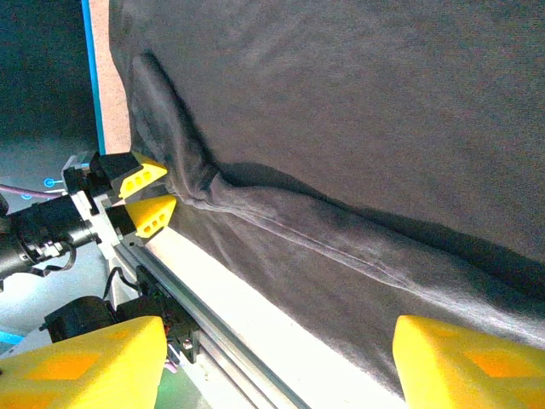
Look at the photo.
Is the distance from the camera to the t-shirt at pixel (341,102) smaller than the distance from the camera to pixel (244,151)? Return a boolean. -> True
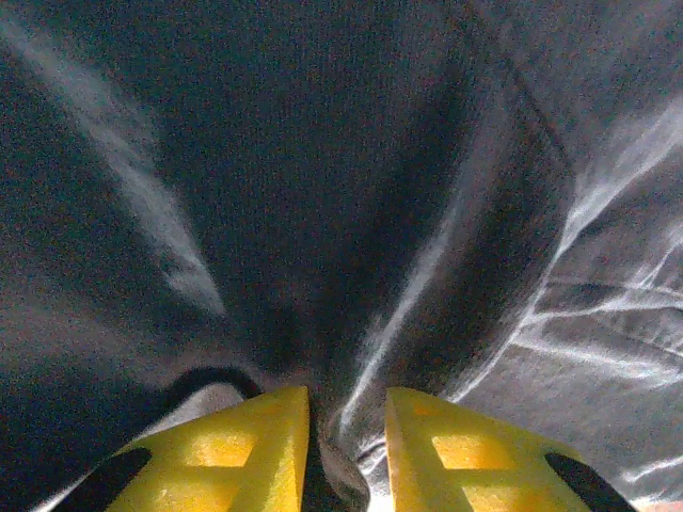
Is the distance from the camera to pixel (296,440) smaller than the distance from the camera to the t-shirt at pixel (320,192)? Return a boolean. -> True
